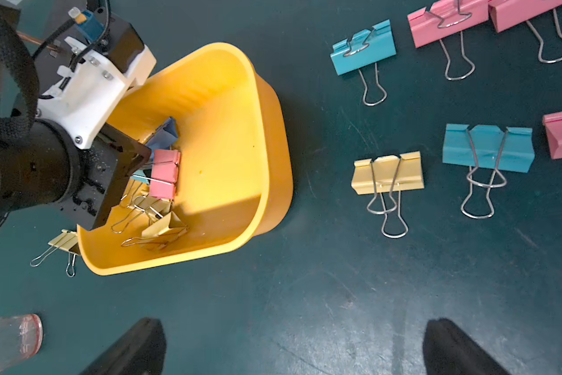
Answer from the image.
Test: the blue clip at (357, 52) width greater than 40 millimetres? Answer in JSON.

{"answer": false}

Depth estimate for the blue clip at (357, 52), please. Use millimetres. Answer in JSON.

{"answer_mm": 248}

